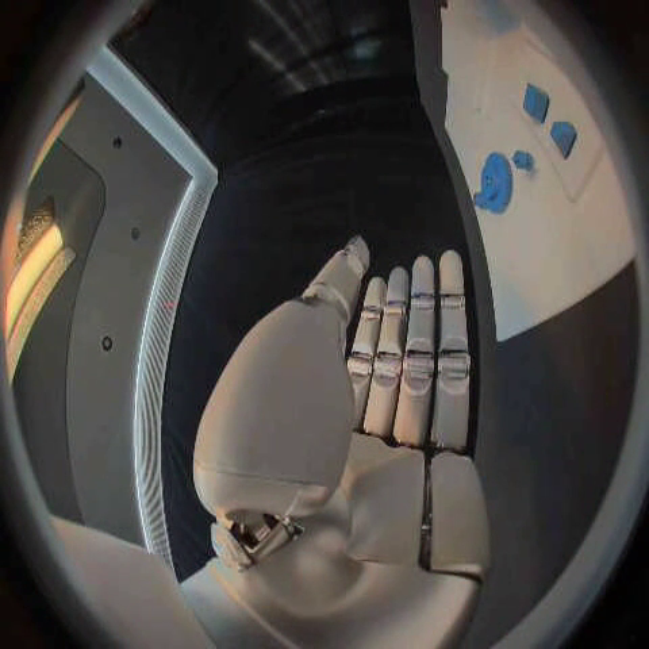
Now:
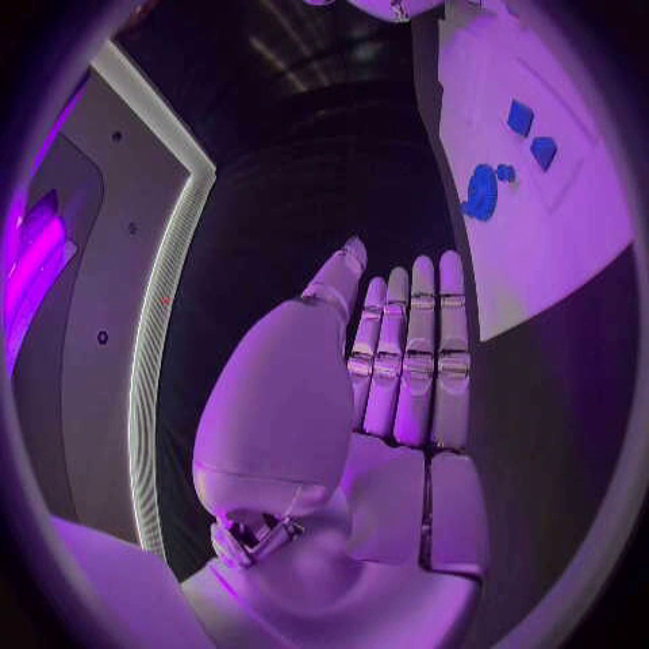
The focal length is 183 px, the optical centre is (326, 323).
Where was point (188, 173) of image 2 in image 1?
[190, 177]
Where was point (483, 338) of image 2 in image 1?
[500, 339]
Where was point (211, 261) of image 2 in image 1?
[214, 265]
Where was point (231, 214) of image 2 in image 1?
[234, 217]
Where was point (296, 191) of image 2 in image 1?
[299, 191]
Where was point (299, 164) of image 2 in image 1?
[301, 164]
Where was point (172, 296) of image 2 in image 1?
[176, 301]
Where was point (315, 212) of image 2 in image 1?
[318, 213]
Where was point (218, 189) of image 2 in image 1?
[220, 193]
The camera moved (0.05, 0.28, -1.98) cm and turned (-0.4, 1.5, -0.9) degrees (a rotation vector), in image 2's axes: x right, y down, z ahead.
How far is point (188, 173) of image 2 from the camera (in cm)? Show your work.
Match in image 1: (190, 177)
Lens distortion: too large to triangulate
Depth ≈ 129.6 cm
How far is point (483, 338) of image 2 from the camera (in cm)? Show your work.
Match in image 1: (500, 339)
Lens distortion: too large to triangulate
Depth ≈ 19.4 cm
